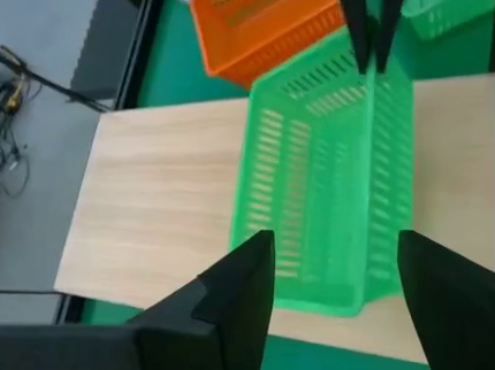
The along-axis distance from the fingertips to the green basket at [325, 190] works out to 15.0 cm.
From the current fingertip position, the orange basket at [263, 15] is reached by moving 5.7 cm to the left, 9.3 cm up and 35.8 cm forward.
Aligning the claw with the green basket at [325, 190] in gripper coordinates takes 0.5 cm to the right and 3.7 cm down.
